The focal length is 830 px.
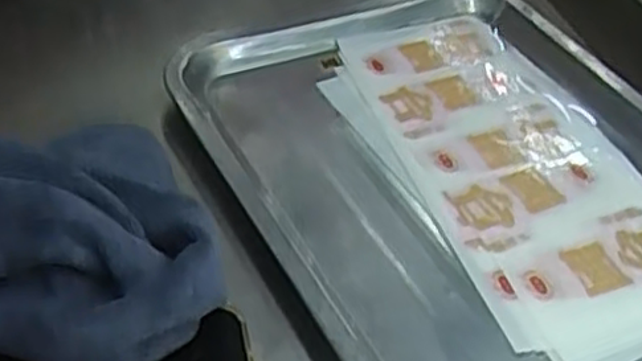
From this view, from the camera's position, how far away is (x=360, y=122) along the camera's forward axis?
0.508 m

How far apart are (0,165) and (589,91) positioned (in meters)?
0.369

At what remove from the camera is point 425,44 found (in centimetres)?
57.5

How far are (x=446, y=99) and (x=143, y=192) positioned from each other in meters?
0.221

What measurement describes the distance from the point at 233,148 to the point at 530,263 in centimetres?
17.2

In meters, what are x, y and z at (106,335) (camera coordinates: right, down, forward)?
(-0.084, 0.060, 0.323)

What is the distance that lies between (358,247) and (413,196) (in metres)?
0.052

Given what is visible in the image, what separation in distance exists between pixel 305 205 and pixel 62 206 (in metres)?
0.139

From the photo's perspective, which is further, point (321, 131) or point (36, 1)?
point (36, 1)

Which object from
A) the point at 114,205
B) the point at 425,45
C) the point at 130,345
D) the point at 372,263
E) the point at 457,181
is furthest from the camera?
the point at 425,45

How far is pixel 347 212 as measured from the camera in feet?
1.460

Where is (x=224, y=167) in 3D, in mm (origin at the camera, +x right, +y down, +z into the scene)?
(-52, -7, 445)

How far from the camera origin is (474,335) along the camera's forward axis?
399 mm

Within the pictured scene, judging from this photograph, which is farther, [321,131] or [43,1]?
[43,1]

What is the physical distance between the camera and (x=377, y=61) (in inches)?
21.75

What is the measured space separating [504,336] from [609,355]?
4.9cm

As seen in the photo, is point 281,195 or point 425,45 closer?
point 281,195

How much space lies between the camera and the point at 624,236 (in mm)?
448

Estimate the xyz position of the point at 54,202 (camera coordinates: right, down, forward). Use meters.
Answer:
(-0.116, 0.010, 0.364)

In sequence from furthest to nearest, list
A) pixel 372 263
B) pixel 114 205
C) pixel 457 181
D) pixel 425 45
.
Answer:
pixel 425 45, pixel 457 181, pixel 372 263, pixel 114 205

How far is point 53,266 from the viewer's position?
35.2 cm

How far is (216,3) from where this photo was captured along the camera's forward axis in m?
0.633

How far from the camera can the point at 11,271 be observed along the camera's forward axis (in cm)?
35.3
